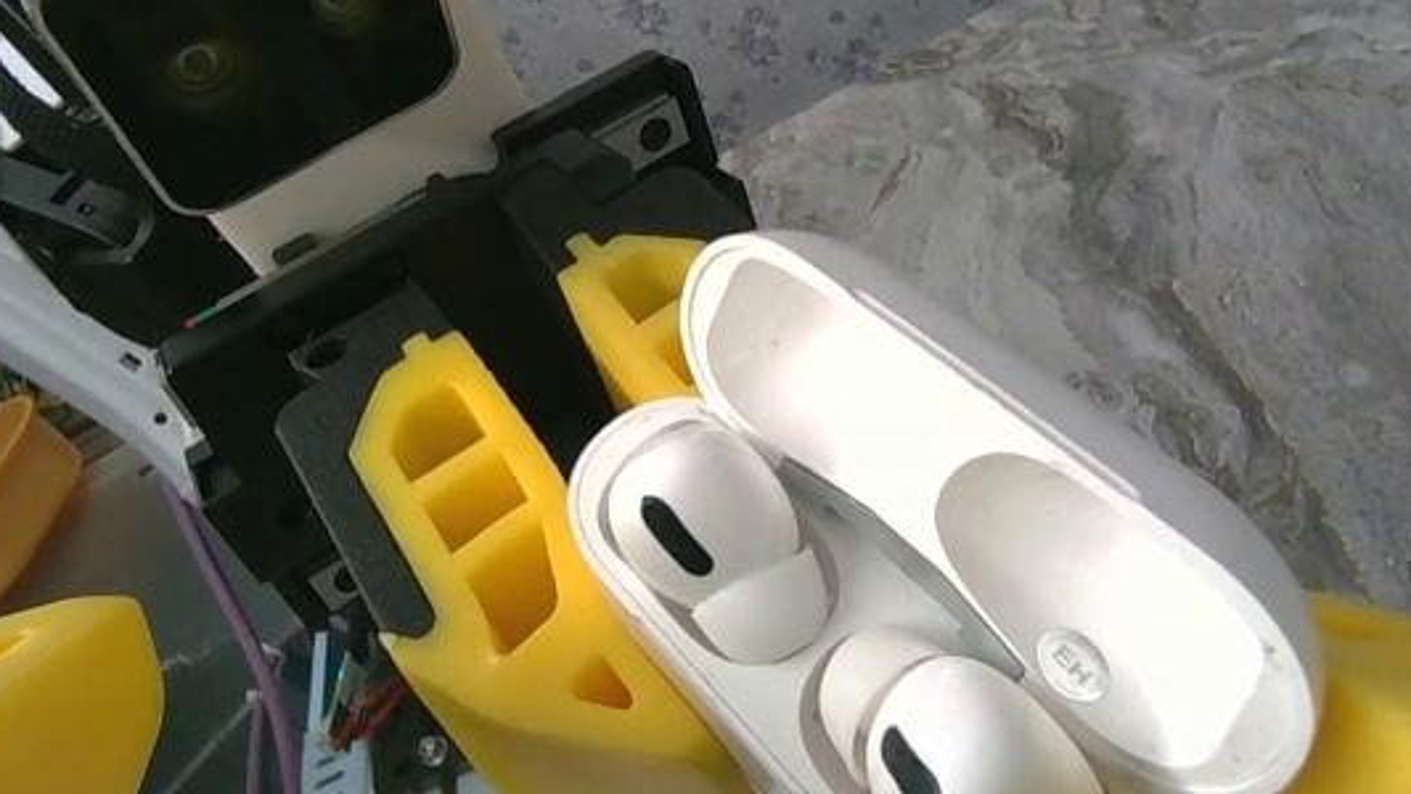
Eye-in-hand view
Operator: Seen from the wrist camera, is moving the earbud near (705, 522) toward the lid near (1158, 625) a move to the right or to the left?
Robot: right
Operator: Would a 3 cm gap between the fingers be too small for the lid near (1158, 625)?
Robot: no
